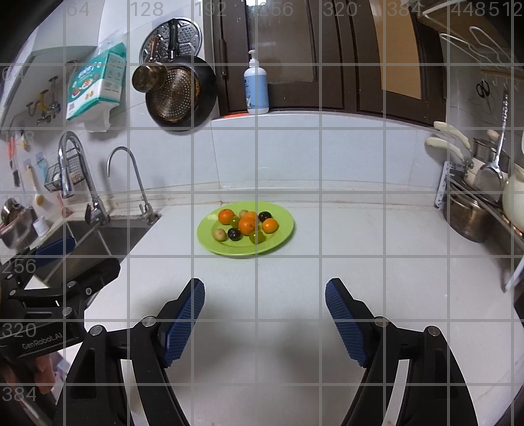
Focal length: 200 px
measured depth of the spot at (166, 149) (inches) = 21.2
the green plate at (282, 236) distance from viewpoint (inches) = 16.2
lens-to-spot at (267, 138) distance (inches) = 19.7
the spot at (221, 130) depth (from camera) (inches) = 19.6
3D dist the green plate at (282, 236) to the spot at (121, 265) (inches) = 14.9
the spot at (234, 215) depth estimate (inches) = 19.0
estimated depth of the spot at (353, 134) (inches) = 18.1
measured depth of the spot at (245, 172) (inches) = 22.0
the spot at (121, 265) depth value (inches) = 14.9
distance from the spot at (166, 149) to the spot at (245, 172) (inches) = 10.4
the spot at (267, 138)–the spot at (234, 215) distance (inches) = 8.7
